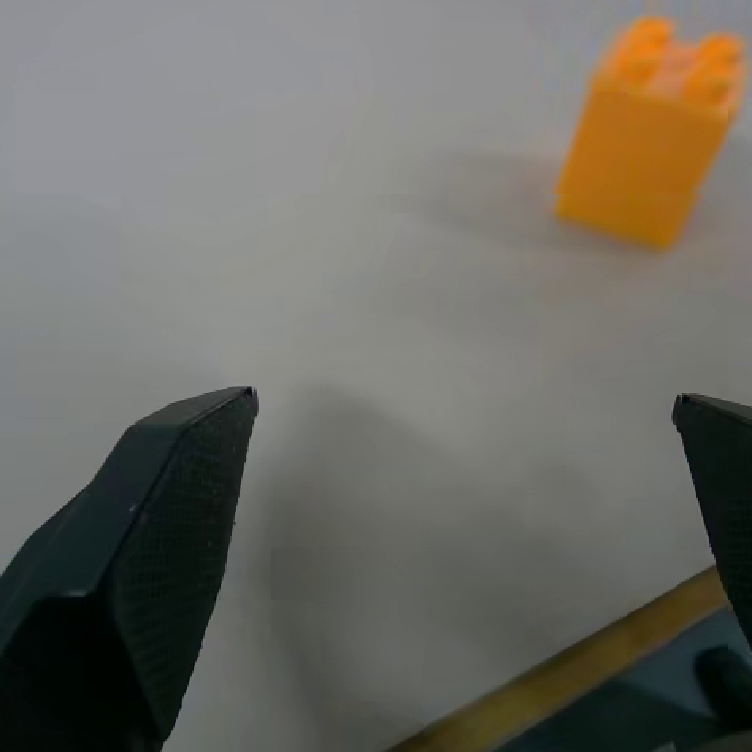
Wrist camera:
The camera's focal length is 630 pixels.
Query: From this photo, how wide is the orange-yellow cube? I need it in cm.
Result: 3.2 cm
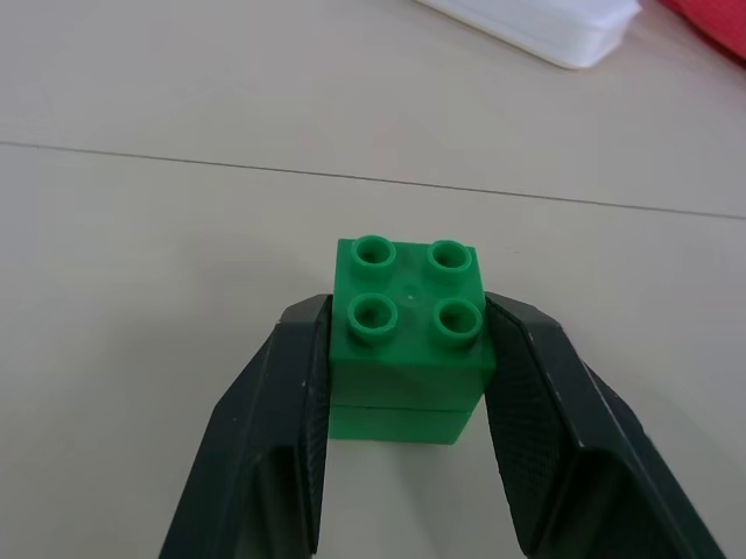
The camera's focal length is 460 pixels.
Query: From this photo, how wide is the green brick? I need it in cm.
Result: 2.8 cm
